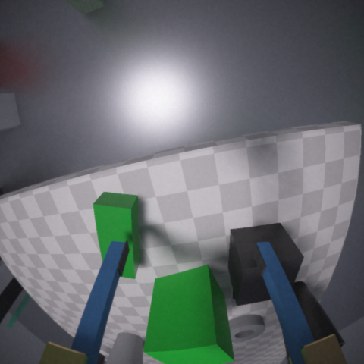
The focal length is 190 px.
The block at <118, 226> is how far from the camera, in centimeters?
15 cm

The spot at pixel <361, 85> or the cup at <127, 349>, farther from camera?
the spot at pixel <361, 85>

What depth does the camera see the spot at pixel <234, 60> at, in centimeters?
91 cm

Estimate the depth separation of the spot at pixel <67, 107> relative to the spot at pixel <267, 321>. Use centimeters.
76 cm

please estimate depth for the spot at pixel <156, 7>
Use centimeters.
79 cm

Quick one: the spot at pixel <35, 155> nearer the lens than the spot at pixel <25, 298>? (yes/no)
yes

need distance the spot at pixel <67, 107> to the block at <118, 226>
Use centimeters.
119 cm

